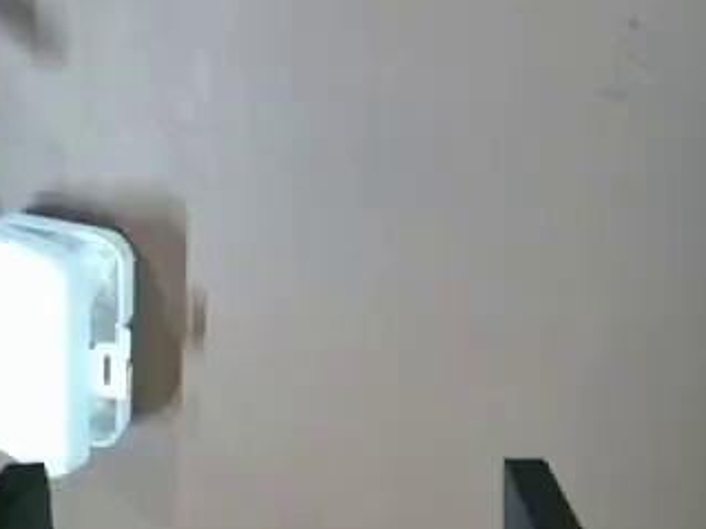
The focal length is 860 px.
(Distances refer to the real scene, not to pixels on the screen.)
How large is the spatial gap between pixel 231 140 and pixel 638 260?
179 mm

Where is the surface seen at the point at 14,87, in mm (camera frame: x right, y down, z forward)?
(-159, -83, 391)

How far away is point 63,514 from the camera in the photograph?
471 millimetres

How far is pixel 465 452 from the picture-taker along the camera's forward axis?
40.0 cm

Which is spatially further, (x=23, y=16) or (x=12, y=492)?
(x=23, y=16)

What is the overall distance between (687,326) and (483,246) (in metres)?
0.09

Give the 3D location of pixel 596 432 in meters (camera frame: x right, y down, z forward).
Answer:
(0.105, 0.072, 0.382)

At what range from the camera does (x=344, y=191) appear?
371mm

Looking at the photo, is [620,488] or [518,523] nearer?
[518,523]

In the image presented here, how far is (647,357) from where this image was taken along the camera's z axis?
365 mm

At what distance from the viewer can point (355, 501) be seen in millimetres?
423

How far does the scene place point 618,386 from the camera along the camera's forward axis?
37.2 centimetres

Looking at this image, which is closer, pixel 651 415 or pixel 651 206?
pixel 651 206

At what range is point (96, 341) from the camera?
1.279ft

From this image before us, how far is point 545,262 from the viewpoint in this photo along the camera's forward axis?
14.20 inches

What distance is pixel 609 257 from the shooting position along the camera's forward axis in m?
0.35

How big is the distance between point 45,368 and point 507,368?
0.668 ft

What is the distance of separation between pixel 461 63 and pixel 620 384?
152 mm

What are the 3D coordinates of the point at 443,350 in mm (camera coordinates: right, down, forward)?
(40, 37, 385)

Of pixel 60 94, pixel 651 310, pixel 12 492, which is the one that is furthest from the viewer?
pixel 60 94

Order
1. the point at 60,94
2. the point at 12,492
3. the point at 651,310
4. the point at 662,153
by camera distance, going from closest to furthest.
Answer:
the point at 12,492
the point at 662,153
the point at 651,310
the point at 60,94

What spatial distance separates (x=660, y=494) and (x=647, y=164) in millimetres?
147

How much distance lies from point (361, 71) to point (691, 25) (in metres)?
0.13
